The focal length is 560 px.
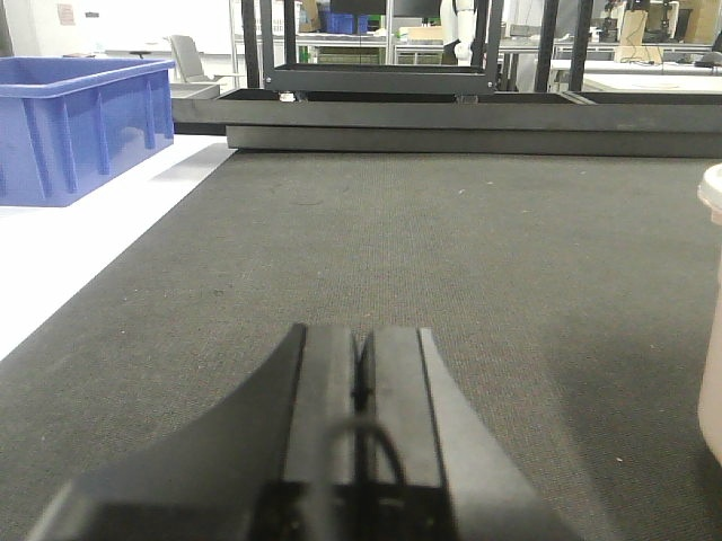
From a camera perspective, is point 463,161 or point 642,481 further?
point 463,161

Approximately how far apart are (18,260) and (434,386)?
60.2 cm

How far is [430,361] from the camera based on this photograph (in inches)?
3.92

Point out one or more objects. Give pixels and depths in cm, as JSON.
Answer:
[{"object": "blue crate", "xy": [73, 125], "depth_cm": 76.9}]

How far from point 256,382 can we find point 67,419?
0.951ft

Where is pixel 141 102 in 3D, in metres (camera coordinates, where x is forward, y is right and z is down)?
(0.937, -0.344, -0.241)

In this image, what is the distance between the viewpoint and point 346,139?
3.088 ft

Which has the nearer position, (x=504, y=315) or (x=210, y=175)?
(x=504, y=315)

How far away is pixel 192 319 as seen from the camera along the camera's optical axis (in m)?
0.436

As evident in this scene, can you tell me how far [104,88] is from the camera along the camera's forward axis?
832 mm

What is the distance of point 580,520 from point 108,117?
2.689ft

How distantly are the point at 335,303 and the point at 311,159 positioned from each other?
532 mm

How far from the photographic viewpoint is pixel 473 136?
36.47 inches

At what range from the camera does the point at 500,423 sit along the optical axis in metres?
0.325

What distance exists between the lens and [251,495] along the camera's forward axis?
60 mm

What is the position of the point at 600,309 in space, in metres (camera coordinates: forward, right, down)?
(0.449, 0.203, 0.051)

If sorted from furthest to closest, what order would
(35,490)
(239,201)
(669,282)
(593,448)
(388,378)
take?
1. (239,201)
2. (669,282)
3. (593,448)
4. (35,490)
5. (388,378)

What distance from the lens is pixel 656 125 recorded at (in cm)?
90.2
